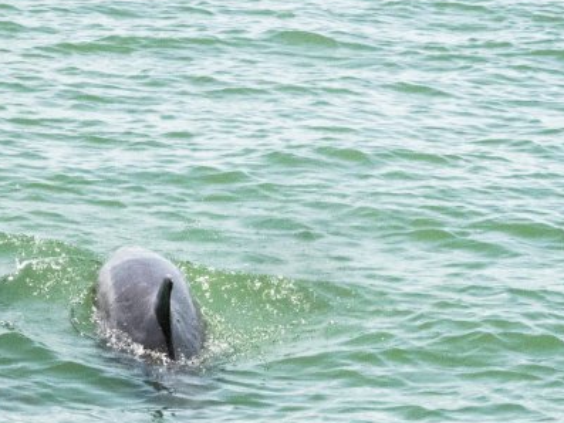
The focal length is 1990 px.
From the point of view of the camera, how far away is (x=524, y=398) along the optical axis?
9.54 m

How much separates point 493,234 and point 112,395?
3.79 metres

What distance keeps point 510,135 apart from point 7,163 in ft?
12.0

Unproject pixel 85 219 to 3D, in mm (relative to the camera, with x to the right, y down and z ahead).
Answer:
(-1172, 47, 11925)

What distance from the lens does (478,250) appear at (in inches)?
465

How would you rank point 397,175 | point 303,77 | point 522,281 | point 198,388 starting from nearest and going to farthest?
point 198,388
point 522,281
point 397,175
point 303,77

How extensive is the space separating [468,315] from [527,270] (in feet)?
3.07

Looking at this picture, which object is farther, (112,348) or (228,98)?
(228,98)

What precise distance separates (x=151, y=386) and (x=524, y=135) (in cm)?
589

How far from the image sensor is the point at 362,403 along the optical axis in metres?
9.30

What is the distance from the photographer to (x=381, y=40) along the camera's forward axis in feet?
55.5

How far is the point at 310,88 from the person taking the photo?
50.3 ft

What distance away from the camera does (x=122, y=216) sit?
12.0 metres

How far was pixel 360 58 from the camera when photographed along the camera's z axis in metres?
16.3

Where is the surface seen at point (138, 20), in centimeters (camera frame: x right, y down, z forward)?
(-124, -165, 1730)

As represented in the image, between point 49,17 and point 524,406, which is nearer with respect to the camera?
point 524,406

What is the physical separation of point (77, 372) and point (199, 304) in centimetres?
128

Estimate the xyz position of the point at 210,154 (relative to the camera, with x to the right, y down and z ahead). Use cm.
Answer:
(-48, -39, 1351)

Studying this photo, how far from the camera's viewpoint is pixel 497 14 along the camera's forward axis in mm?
17881

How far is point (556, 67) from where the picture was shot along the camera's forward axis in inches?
638

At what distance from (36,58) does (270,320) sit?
625 cm

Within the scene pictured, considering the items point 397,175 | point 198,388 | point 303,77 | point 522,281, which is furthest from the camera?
point 303,77

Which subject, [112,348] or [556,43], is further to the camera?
[556,43]
